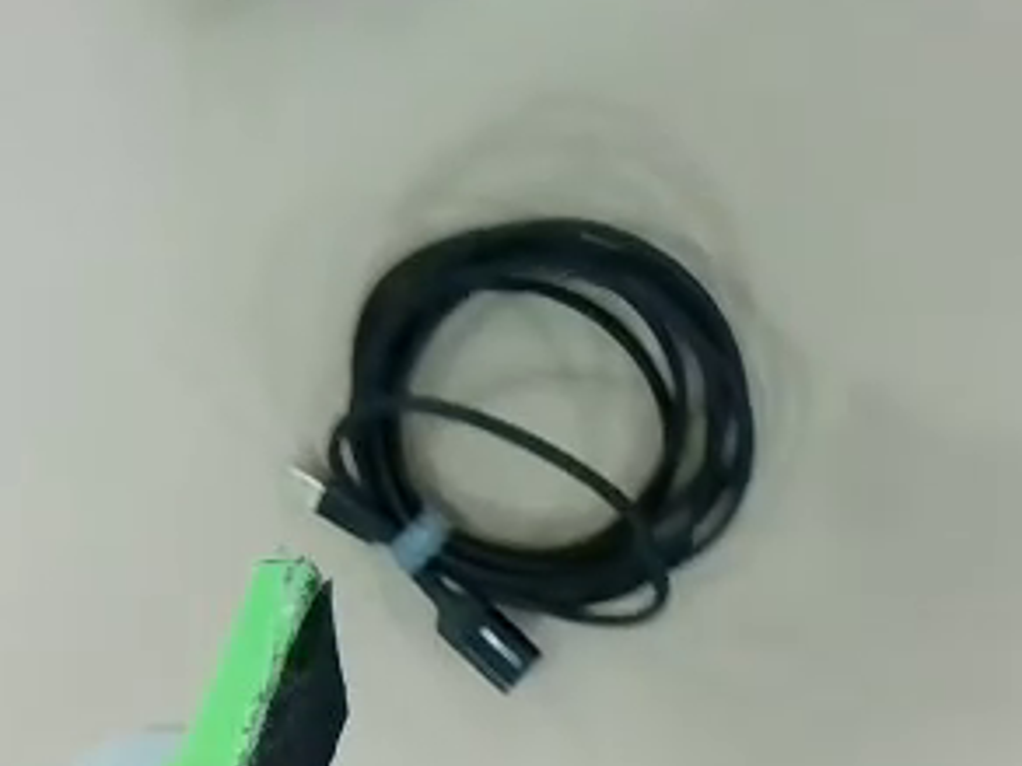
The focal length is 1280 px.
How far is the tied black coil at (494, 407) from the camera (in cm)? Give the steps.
Real size ≈ 12.0 cm
Edges: (350, 385), (751, 448)
Apparent size = √((751 − 350)² + (448 − 385)²) = 406 px
Distance from the camera = focal length × real size ÷ apparent size = 1280 × 12.0 ÷ 406 = 37.8 cm
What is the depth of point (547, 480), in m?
0.396
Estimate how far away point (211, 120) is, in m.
0.382
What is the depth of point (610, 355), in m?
0.397
